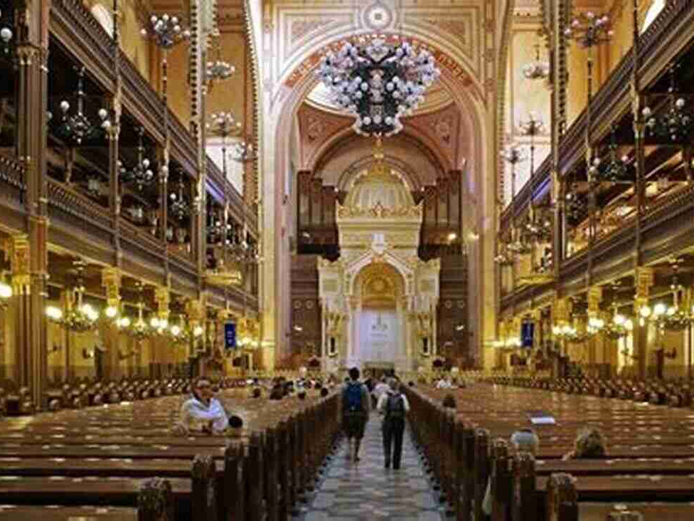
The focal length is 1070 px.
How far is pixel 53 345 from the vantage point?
2993 centimetres

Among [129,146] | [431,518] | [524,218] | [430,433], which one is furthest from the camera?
[524,218]

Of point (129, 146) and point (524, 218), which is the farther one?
point (524, 218)

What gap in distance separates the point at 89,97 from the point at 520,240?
18775 millimetres

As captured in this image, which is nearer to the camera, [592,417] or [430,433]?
[592,417]

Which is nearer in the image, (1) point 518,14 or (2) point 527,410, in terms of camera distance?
(2) point 527,410

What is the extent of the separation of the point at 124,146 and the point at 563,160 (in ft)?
43.4

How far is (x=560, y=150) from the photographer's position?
3331 cm

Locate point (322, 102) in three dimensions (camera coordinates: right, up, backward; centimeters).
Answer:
(-135, 870, -5891)

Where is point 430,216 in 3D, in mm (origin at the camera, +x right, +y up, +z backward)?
(4749, 2526, -60698)

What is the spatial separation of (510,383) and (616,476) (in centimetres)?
3179

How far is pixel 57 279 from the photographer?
27.1m

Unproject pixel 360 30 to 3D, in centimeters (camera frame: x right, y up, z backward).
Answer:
(62, 1019, -4741)

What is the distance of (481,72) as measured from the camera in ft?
156

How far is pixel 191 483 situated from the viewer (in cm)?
577

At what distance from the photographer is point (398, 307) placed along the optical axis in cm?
5485

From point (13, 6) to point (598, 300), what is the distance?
16947 mm

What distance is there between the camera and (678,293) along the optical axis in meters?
24.5

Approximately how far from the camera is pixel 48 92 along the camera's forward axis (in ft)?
77.7

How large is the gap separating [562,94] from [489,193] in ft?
47.4

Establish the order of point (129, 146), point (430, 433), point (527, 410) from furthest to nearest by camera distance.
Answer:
point (129, 146), point (430, 433), point (527, 410)

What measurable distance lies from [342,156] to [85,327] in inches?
1637

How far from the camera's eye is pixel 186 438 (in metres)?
9.19
